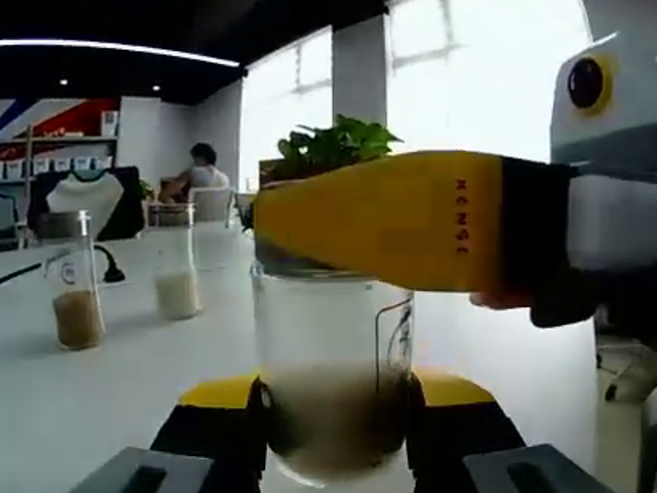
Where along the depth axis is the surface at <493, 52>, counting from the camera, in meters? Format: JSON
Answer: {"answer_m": 1.950}
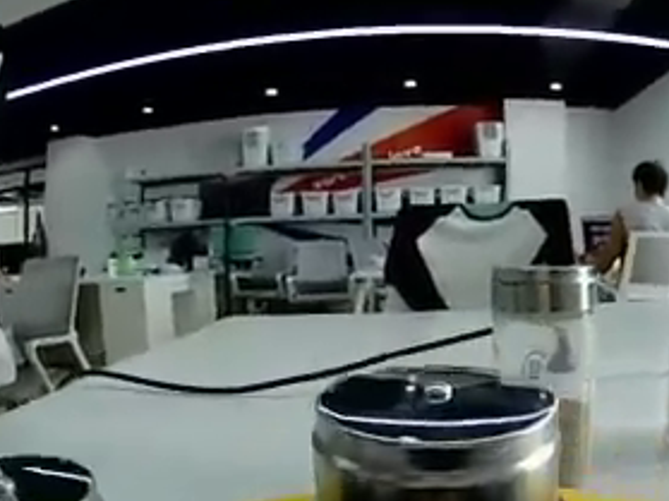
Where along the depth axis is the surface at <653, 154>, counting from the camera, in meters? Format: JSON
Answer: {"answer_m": 4.069}
